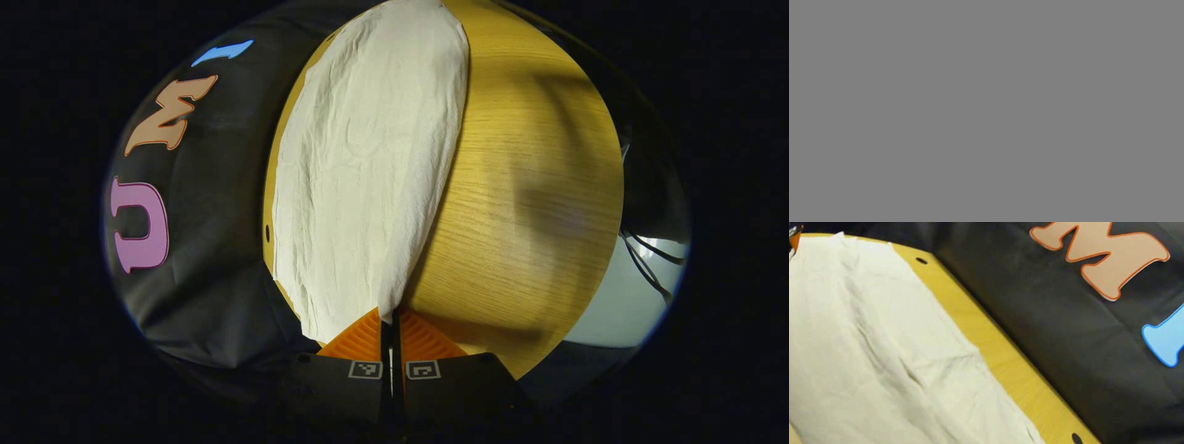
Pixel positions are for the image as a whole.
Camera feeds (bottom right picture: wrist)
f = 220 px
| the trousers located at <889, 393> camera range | 24.3 cm |
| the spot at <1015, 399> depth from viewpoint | 45.7 cm |
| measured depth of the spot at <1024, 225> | 63.5 cm |
